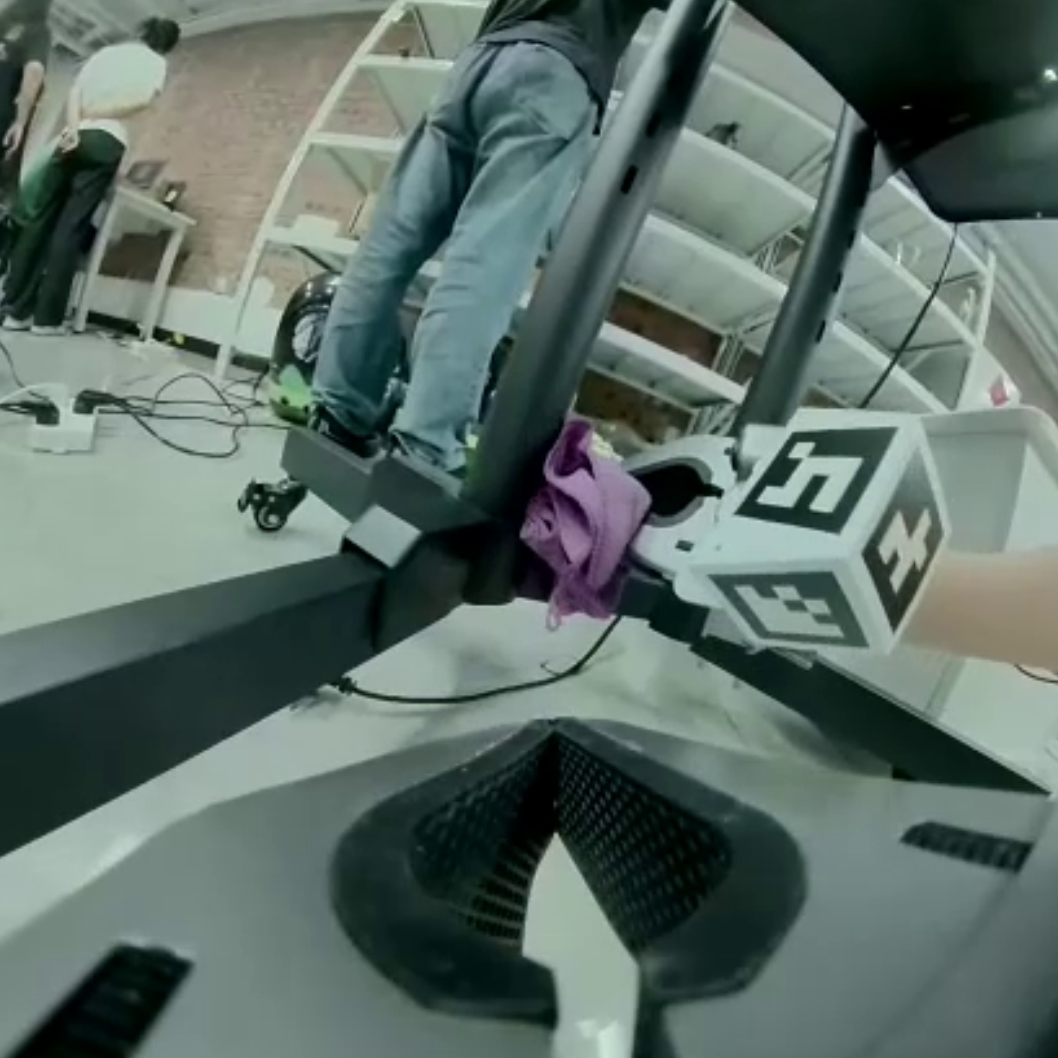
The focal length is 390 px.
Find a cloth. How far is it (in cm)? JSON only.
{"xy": [591, 516], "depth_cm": 20.4}
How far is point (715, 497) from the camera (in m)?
0.201
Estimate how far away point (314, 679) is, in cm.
13.8
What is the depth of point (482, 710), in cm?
27.4
